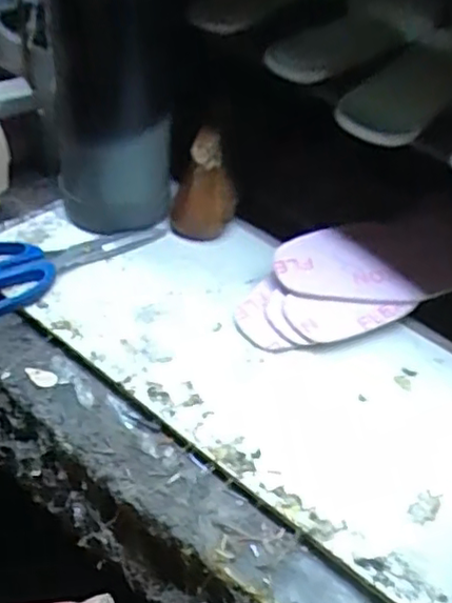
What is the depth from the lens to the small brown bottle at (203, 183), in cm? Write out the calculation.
Edges: (217, 129), (182, 236)
Physical size parallel to the image plane: about 9.5 cm
Size in pixels = sqrt((217 - 182)^2 + (236 - 129)^2) = 113 px
Focal length: about 690 px
Depth = focal length * physical size / size in pixels = 690 * 9.5 / 113 = 58.0 cm
